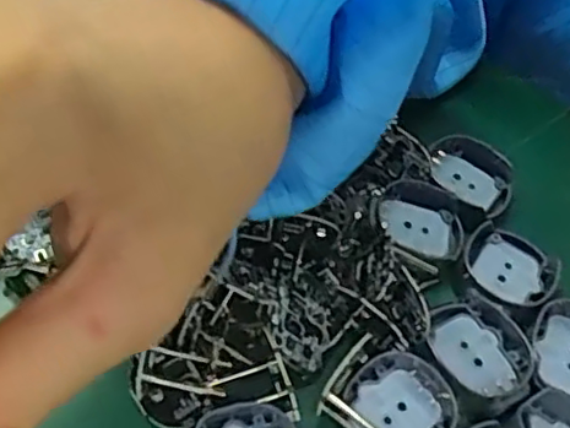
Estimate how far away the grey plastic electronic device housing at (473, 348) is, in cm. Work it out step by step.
Endpoints: (443, 306), (515, 405)
Real size ~ 3.3 cm
Size in pixels = sqrt((515 - 443)**2 + (405 - 306)**2) = 122 px
Focal length ~ 720 px
Depth = focal length * real size / size in pixels = 720 * 3.3 / 122 = 19.5 cm
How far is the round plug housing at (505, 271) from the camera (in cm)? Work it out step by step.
Endpoints: (466, 242), (552, 295)
Real size ~ 2.9 cm
Size in pixels = sqrt((552 - 466)**2 + (295 - 242)**2) = 101 px
Depth = focal length * real size / size in pixels = 720 * 2.9 / 101 = 20.7 cm
